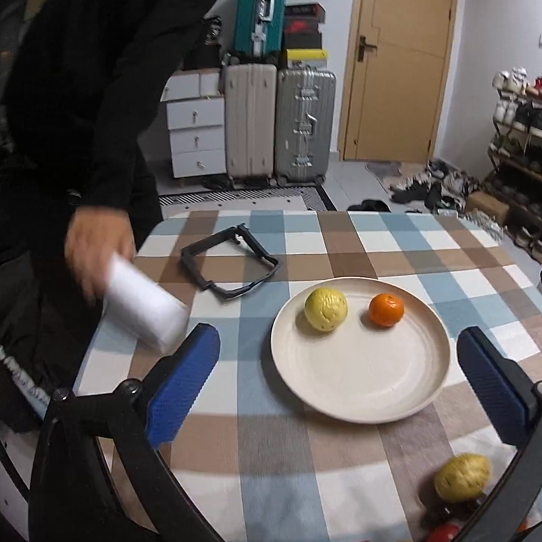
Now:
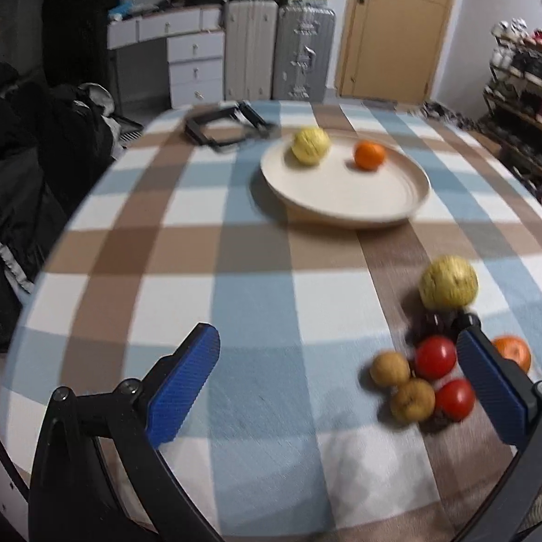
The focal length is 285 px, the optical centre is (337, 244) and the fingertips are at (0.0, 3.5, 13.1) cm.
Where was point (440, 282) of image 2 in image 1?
[454, 485]
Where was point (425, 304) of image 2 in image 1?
[440, 496]
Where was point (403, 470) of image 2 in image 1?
out of view
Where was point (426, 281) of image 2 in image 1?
[441, 483]
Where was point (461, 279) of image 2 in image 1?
[474, 481]
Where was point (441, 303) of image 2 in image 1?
[454, 500]
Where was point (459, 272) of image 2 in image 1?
[473, 474]
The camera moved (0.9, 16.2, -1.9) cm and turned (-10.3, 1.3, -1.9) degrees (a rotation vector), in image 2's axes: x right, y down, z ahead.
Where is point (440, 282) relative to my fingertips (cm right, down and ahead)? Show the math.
Same point in image 1: (454, 485)
Lens distortion: too large to triangulate
Depth ≈ 23.4 cm
Right of the camera ≈ 8.9 cm
Down from the camera ≈ 3.3 cm
Offset = (right, down, depth) - fingertips = (8.9, 3.3, 23.4) - (0.0, 3.5, 13.1) = (8.9, -0.2, 10.3) cm
Would the fingertips close on that exact spot? no
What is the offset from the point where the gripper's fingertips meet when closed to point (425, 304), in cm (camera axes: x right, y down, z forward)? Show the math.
Same point in image 1: (440, 496)
Lens distortion: too large to triangulate
Depth ≈ 24.9 cm
Right of the camera ≈ 8.0 cm
Down from the camera ≈ 5.5 cm
Offset = (right, down, depth) - fingertips = (8.0, 5.5, 24.9) - (0.0, 3.5, 13.1) = (8.0, 2.0, 11.8) cm
Would the fingertips close on that exact spot? no
